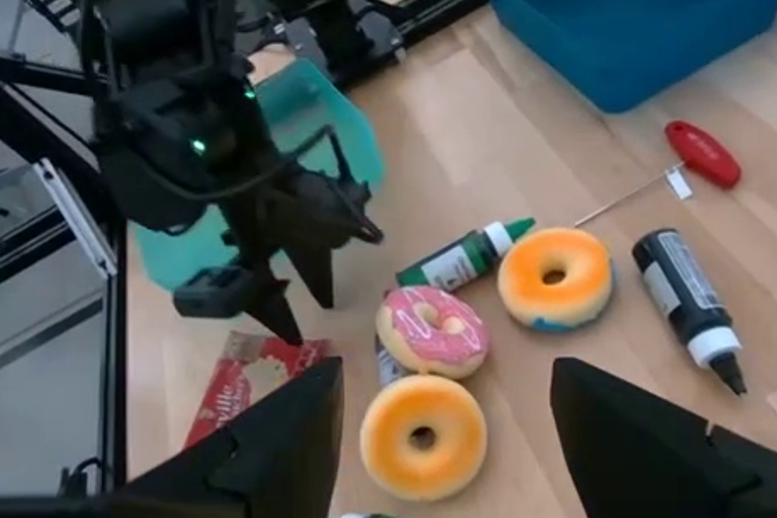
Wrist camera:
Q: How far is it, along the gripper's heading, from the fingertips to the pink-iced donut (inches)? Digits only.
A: 9.9
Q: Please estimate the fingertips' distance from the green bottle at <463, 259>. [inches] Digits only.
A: 13.1
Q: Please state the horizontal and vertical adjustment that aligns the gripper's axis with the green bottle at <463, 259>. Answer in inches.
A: 1.4 right and 3.0 down
